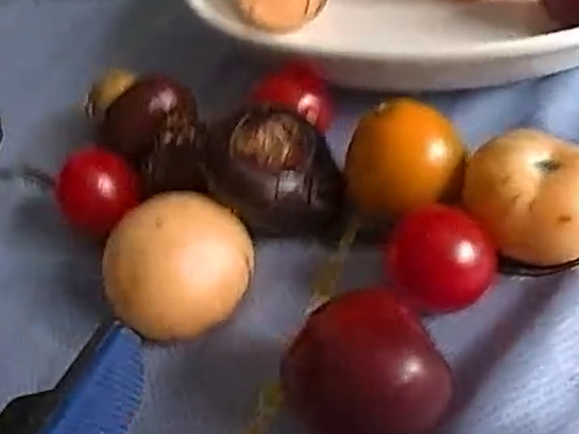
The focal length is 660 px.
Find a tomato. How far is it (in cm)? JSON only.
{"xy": [440, 255], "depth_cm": 17.1}
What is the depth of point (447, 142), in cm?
19.7
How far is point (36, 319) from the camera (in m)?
0.196
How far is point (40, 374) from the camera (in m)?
0.179
